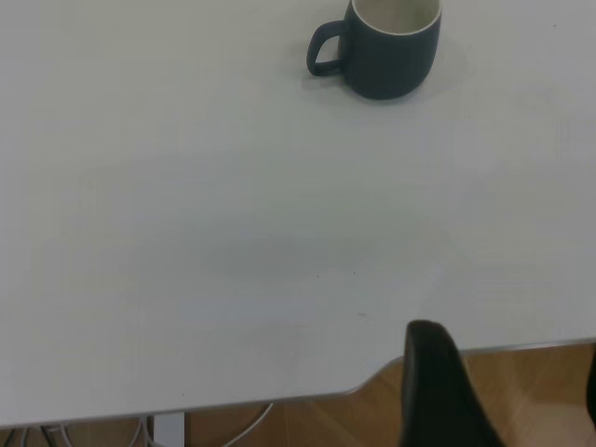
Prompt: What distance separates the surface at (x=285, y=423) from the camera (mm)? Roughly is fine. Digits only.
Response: 1539

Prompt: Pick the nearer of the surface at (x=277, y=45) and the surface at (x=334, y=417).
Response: surface at (x=277, y=45)

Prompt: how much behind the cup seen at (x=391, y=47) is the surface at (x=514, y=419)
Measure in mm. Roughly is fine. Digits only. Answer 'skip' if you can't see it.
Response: 1067

